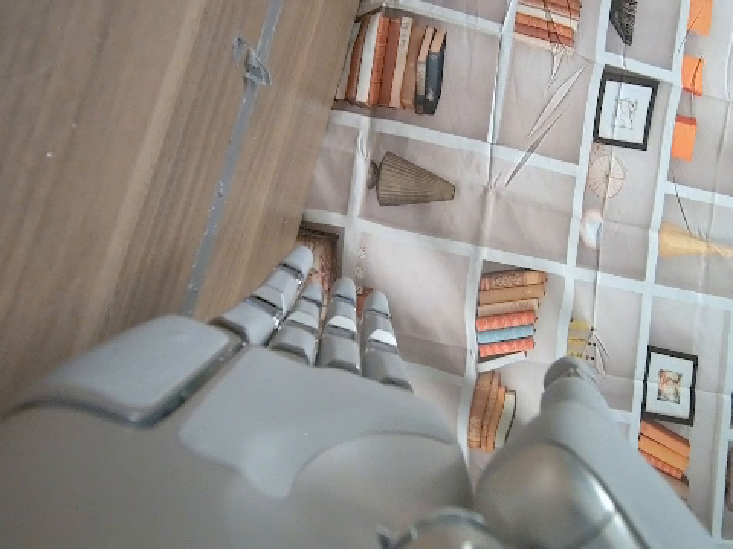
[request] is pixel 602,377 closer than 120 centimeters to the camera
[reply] yep
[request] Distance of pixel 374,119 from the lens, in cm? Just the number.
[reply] 53.5
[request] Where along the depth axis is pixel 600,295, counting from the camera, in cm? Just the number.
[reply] 53.0
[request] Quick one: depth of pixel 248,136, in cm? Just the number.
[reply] 26.8
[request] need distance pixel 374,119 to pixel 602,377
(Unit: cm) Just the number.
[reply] 53.2
